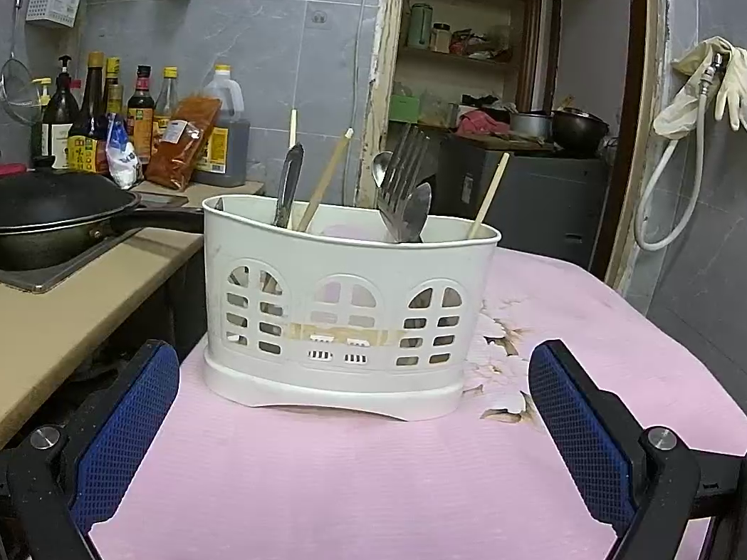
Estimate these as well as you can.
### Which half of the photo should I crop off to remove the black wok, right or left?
left

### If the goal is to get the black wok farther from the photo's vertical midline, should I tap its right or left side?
right

